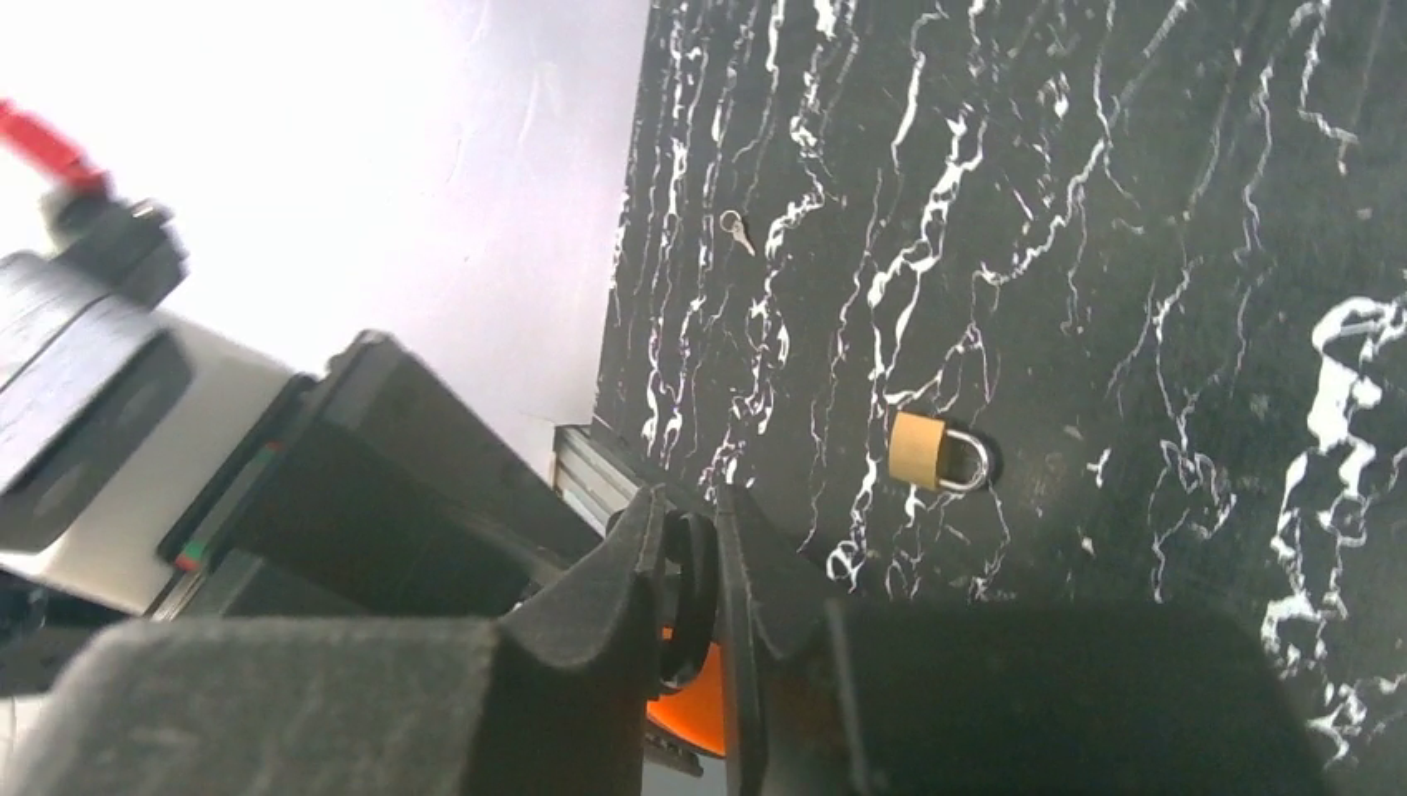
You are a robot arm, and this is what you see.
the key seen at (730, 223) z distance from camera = 53.8 centimeters
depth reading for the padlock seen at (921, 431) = 37.3 centimeters
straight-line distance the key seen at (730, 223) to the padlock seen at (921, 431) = 24.2 centimeters
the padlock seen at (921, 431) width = 3.3 centimeters
